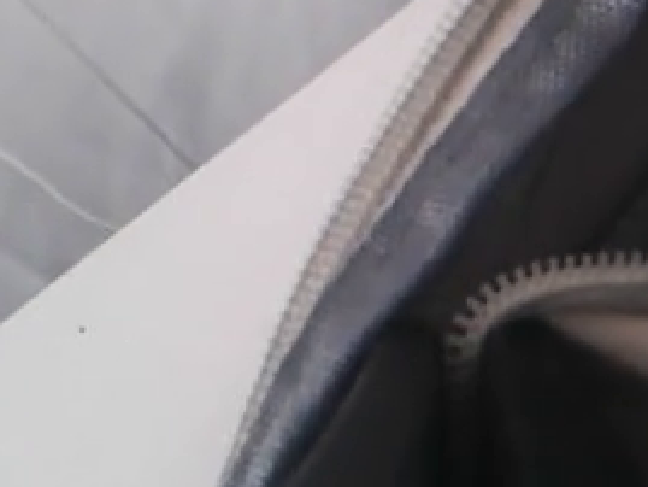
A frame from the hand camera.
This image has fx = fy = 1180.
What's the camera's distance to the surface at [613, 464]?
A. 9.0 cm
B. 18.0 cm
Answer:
A.
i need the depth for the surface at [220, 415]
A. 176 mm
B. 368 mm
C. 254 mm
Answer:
B.
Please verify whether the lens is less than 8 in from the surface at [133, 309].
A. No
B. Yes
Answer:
A.
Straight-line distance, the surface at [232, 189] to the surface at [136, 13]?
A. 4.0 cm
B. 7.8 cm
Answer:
B.
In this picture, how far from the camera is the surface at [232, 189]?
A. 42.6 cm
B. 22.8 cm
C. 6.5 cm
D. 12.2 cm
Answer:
A.
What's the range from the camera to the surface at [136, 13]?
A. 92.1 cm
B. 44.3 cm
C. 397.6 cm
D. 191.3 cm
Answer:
B.
